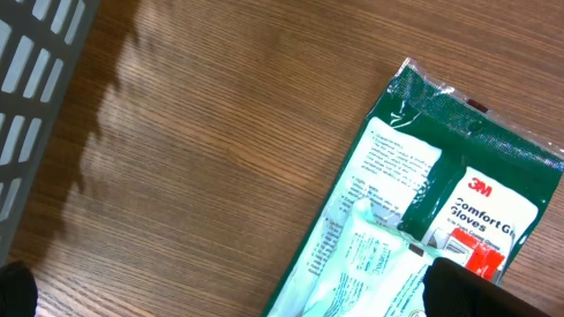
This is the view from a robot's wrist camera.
How far does the packet at pixel (456, 173) sit to either side of the jaws?
Options: 15 cm to the right | 15 cm to the left
15 cm to the right
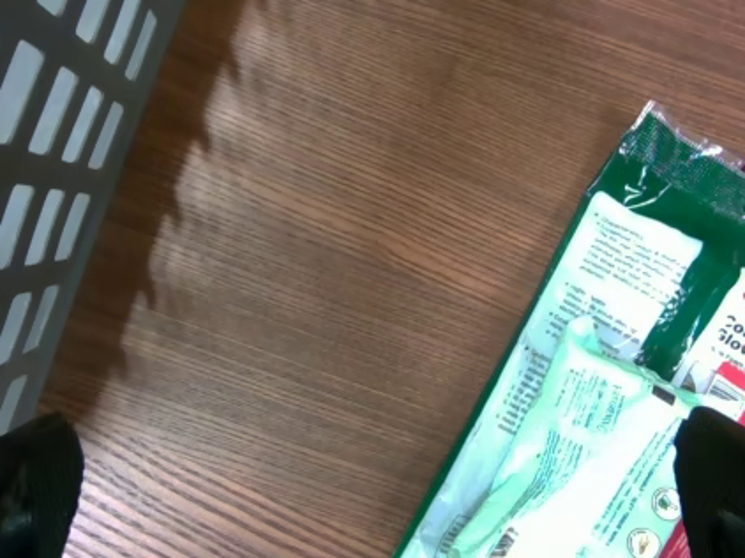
How far does the packet at pixel (721, 274) sit to either side of the jaws?
Options: 15 cm to the right | 15 cm to the left
15 cm to the right
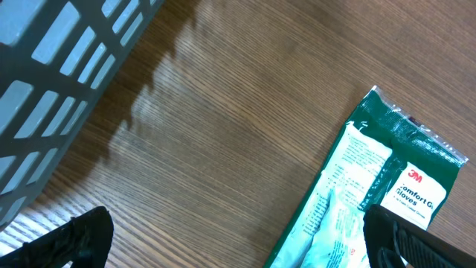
How far does the packet at pixel (392, 164) sit to either side of the jaws?
Options: 16 cm to the right | 16 cm to the left
16 cm to the right
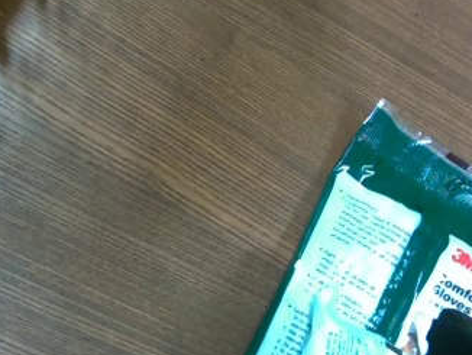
How far does the packet at pixel (419, 235) sit to either side of the jaws?
Options: 13 cm to the right | 13 cm to the left
13 cm to the right
